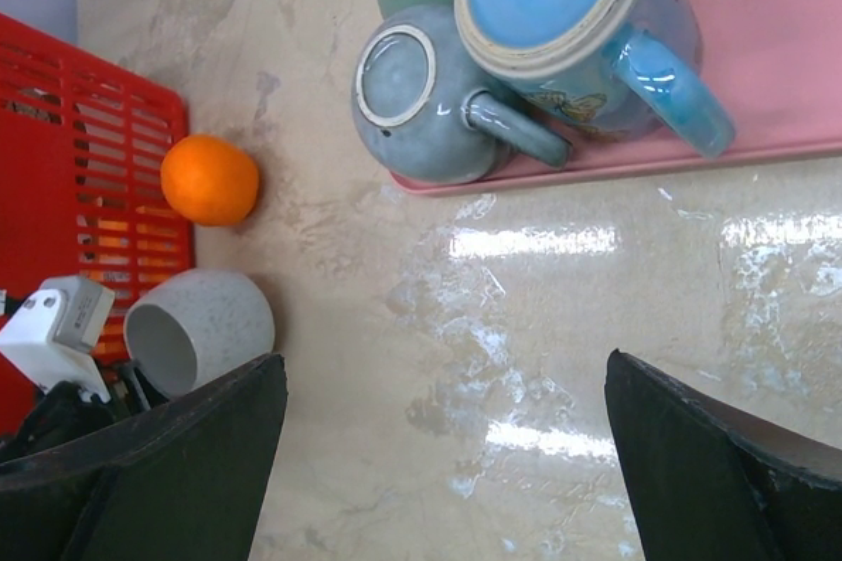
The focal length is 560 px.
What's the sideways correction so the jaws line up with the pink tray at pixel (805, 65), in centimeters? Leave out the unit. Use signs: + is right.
+17.2
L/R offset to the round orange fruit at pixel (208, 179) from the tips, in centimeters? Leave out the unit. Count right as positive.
-18.6
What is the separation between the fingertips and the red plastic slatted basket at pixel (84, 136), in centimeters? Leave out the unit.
44.8
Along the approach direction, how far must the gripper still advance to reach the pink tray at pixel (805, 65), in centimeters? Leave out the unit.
17.2
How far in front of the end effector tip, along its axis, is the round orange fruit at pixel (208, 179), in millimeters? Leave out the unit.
266
